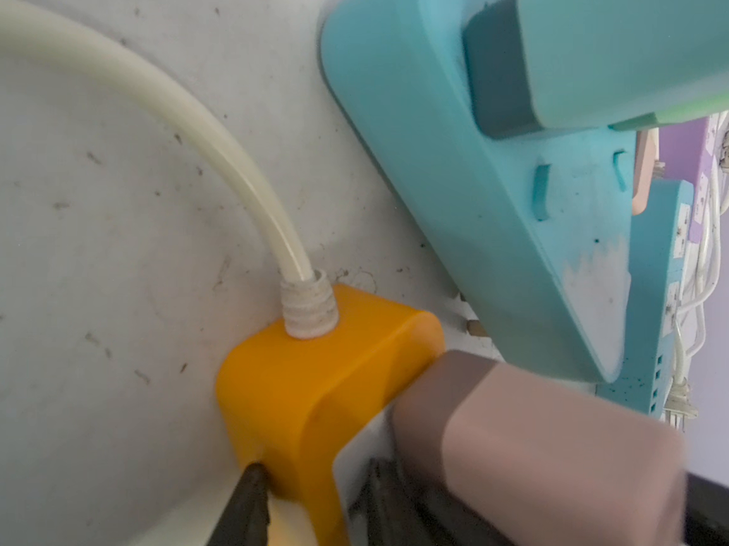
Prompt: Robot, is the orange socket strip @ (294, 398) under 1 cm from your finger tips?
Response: No

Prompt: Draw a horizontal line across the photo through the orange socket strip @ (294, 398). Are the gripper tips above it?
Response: No

